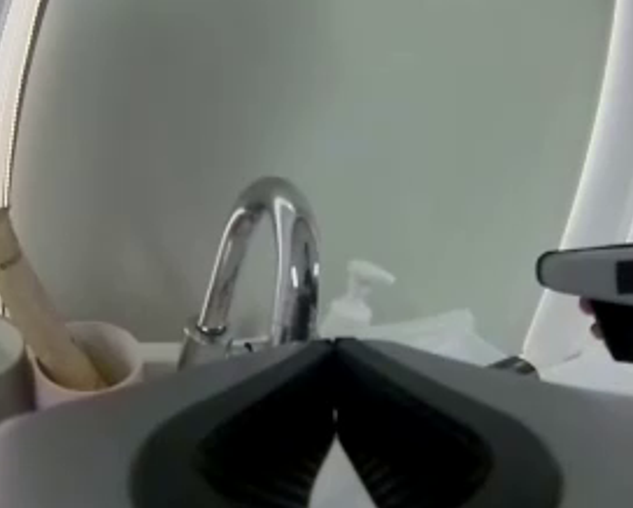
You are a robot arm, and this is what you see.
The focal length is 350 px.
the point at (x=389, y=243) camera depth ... 678 millimeters
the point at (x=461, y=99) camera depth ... 643 millimeters
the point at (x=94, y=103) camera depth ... 348 millimeters
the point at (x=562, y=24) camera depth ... 744 millimeters
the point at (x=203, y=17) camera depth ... 363 millimeters
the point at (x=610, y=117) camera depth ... 989 millimeters
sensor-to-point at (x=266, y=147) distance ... 479 millimeters
